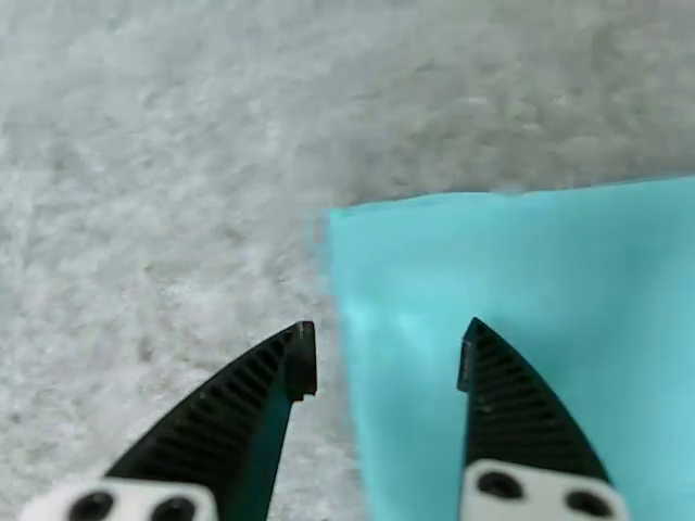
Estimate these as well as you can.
Operator: Work out how far point (409,344) is from point (661,98). I need it in centimeters. Format: JSON
Robot: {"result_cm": 10.2}
Operator: Compare the depth of point (187,442) and point (193,307). Which is farther? Format: JSON
Robot: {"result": "point (193,307)"}
Operator: Please determine whether point (202,470) is closer to the camera than point (409,344). Format: JSON
Robot: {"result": true}
Operator: Could you estimate how far point (343,458) is from the camera? I need it in centimeters. Format: JSON
Robot: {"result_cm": 17.4}
